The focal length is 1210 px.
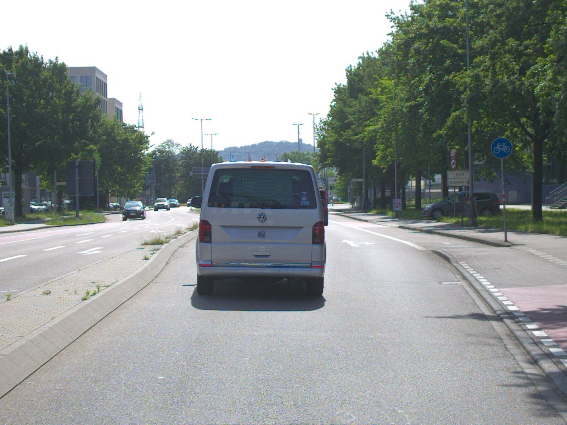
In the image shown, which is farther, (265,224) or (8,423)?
(265,224)

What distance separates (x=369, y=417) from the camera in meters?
8.47

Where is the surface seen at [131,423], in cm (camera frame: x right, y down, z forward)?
(-101, 140, 808)

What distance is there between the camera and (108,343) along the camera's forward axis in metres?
12.1

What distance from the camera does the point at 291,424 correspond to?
26.5ft

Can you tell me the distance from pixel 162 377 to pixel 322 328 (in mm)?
4038

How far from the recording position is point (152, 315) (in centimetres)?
1508

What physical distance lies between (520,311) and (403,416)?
7.75 meters

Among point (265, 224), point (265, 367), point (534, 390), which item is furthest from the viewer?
point (265, 224)

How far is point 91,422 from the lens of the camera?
809cm

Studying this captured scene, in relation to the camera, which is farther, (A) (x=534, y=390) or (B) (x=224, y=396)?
(A) (x=534, y=390)

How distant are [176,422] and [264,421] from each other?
62cm

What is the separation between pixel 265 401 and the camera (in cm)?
911

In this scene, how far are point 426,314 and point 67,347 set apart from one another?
5889 mm

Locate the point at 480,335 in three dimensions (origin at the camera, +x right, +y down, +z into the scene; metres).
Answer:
(2.16, 1.35, 13.40)

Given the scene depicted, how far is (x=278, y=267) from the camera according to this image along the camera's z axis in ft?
53.4

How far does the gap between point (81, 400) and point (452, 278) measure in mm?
14315

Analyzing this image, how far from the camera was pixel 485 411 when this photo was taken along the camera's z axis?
8.82 meters

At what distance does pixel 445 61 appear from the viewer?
5673 centimetres

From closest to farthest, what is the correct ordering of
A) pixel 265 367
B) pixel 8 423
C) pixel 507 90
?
pixel 8 423 → pixel 265 367 → pixel 507 90

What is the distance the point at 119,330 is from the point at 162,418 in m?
5.09

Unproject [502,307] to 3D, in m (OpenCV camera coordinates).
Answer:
(2.97, 1.29, 16.56)

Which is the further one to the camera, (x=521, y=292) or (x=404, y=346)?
(x=521, y=292)
